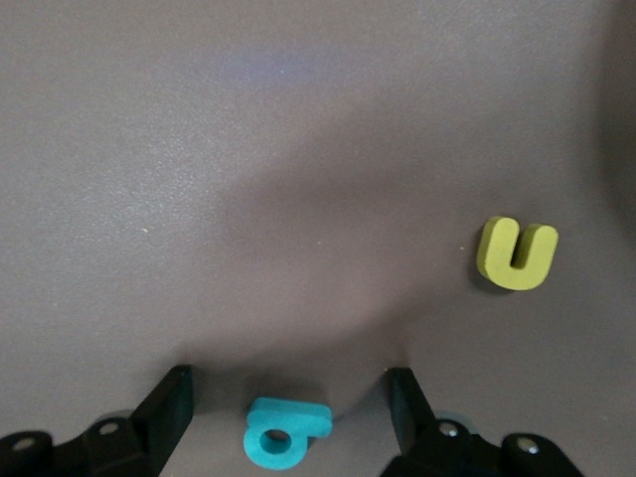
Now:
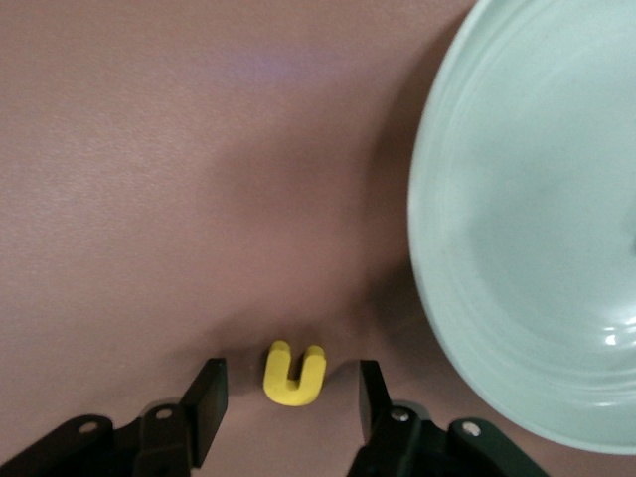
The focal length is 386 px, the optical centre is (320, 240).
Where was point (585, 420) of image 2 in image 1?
out of view
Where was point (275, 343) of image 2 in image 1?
[495, 218]
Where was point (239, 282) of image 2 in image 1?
[460, 145]
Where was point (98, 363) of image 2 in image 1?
[295, 238]
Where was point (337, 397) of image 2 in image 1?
[556, 288]
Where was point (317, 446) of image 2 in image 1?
[528, 350]
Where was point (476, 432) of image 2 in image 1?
on the gripper
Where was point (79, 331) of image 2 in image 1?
[277, 199]
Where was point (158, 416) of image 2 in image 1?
on the gripper
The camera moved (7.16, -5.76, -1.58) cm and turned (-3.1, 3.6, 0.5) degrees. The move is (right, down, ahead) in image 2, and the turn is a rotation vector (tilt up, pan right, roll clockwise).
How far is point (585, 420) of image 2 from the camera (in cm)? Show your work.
In image 1: out of view, so can't triangulate
Depth by eye ≈ 15.3 cm
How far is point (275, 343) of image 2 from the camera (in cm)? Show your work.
In image 1: (495, 218)
Lens distortion: small
With the camera's turn undone = (495, 218) rotated by (3.1, -3.6, -0.5) degrees = (467, 196)
Disparity in x = 467 - 275 = 192 px
Pixels from centre = 467 - 320 = 147 px
Depth = (focal length * move right - pixels from centre * move ahead) / disparity = (386 * 7.16 - 147 * (-1.58)) / 192 = (2763.76 - (-232.26)) / 192 = 2996.02 / 192 = 15.6 cm
